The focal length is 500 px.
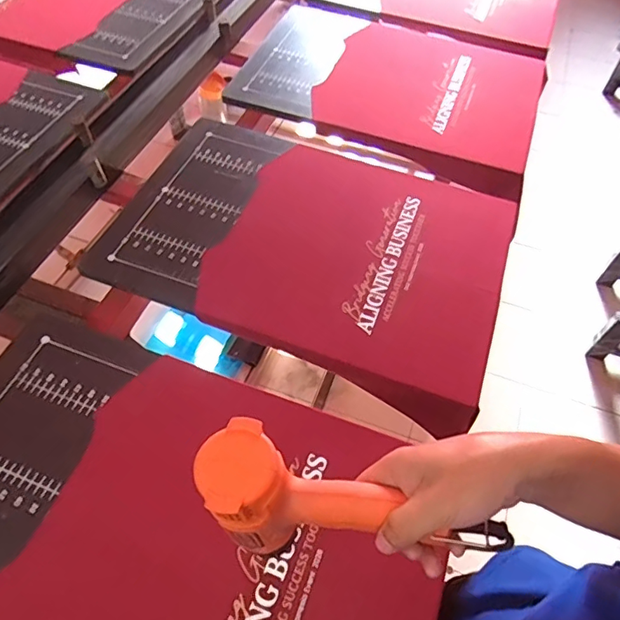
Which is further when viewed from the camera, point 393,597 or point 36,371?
point 36,371

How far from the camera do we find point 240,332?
28.50 inches

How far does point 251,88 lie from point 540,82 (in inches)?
24.97

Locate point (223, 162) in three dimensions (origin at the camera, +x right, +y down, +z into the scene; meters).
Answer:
(-0.155, -0.267, 0.905)

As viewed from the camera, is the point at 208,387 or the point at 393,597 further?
the point at 208,387

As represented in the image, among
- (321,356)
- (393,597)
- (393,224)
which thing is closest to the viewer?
(393,597)

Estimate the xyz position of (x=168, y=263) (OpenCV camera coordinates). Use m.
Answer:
(-0.215, -0.070, 0.761)

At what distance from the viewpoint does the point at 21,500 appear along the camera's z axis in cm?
55.9

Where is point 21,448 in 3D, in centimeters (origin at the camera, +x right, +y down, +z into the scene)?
(-34.0, 16.3, 59.0)

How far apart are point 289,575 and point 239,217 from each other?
52.1cm

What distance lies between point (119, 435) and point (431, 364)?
1.338 feet

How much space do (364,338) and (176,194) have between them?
41.4 cm

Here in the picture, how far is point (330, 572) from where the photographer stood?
53.2 cm

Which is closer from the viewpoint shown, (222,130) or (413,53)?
(222,130)

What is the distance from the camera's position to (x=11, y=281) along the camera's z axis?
2.431 ft

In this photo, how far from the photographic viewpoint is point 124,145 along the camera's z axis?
36.55 inches

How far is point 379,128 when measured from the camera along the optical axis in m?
1.065

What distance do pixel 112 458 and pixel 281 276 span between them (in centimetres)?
33.8

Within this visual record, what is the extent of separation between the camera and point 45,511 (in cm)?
55.6

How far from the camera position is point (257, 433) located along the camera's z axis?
1.204 feet

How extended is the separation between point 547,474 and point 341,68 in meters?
1.064

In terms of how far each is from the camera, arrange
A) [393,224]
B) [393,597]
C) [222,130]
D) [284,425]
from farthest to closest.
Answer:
[222,130] > [393,224] > [284,425] > [393,597]

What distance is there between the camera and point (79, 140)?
854mm
